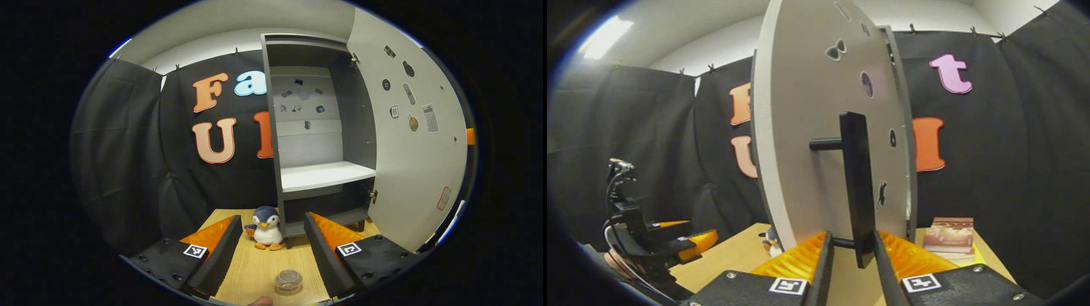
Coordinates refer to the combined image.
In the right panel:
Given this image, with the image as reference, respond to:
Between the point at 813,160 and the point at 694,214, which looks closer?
the point at 813,160

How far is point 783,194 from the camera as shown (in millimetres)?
124

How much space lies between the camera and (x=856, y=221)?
12.8 cm

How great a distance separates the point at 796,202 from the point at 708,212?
1095 mm

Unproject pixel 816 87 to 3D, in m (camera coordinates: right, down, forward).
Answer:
(-0.004, -0.062, 0.158)

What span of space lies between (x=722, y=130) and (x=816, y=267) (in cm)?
99.4

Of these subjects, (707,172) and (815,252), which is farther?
(707,172)

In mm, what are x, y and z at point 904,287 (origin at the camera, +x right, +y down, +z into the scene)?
(33, 64, 57)

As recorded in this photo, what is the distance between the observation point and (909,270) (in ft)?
0.249

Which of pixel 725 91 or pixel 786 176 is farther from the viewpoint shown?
pixel 725 91

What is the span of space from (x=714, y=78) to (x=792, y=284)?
1.109 metres

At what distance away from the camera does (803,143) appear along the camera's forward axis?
142 mm

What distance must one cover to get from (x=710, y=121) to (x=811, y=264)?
1019mm

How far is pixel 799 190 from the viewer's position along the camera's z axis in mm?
135

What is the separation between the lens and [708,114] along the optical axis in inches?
34.98

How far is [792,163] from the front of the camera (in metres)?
0.132

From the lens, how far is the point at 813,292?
0.063 meters

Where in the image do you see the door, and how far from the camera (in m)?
(813, 129), 0.152 m
